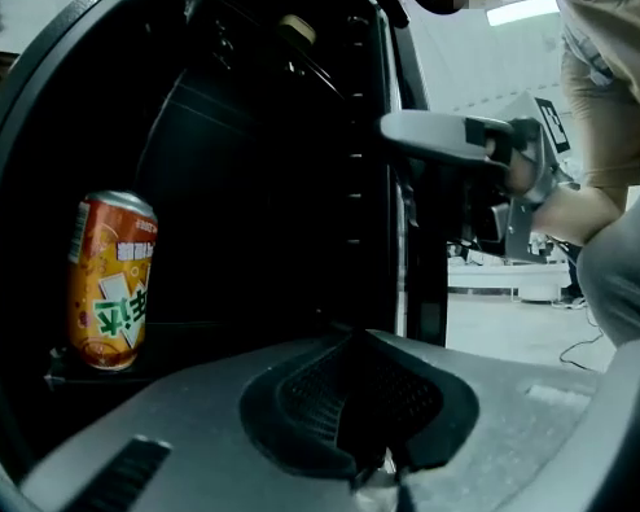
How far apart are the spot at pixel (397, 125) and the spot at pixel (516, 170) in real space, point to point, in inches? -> 3.8 in
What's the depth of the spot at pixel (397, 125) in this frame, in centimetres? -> 9.9 cm
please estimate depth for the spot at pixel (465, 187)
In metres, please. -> 0.126 m
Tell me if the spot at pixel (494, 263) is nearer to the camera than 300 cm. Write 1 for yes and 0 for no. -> 1
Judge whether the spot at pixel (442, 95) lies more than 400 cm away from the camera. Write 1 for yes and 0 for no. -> 0
